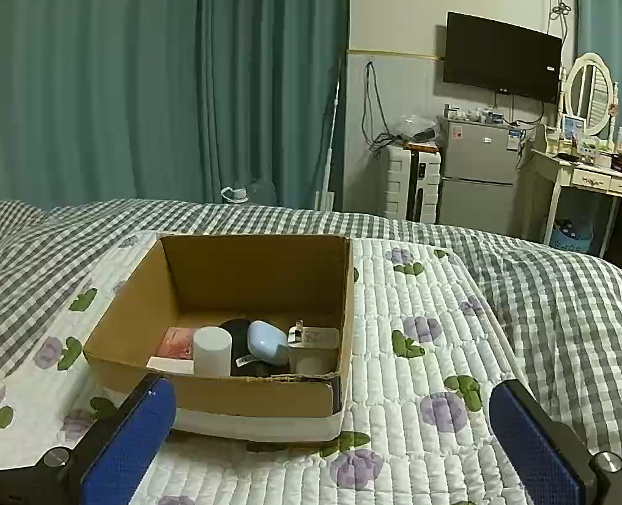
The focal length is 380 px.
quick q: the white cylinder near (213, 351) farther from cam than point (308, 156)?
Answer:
No
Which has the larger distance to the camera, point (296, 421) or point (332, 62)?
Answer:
Point (332, 62)
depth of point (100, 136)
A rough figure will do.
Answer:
1319mm
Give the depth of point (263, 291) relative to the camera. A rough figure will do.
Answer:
437mm
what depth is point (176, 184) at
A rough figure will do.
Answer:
2034mm
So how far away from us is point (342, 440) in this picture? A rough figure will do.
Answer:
300mm
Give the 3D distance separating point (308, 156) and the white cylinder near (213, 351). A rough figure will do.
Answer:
2119mm
